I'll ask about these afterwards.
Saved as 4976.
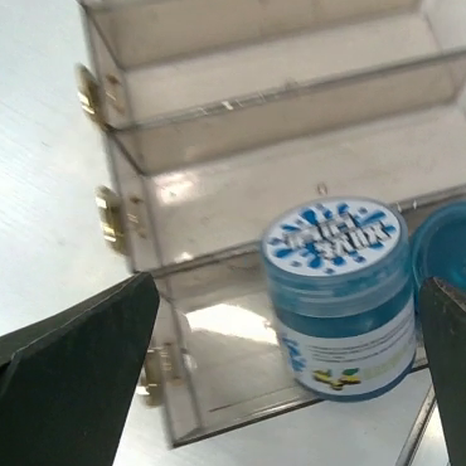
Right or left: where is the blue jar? right
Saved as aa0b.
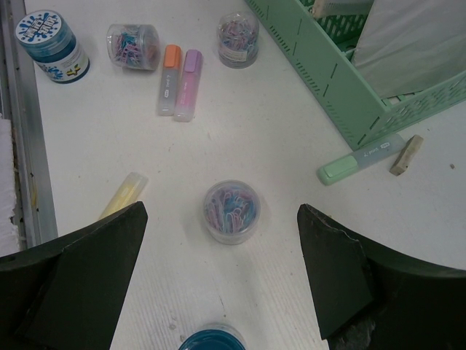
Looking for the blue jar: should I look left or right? left
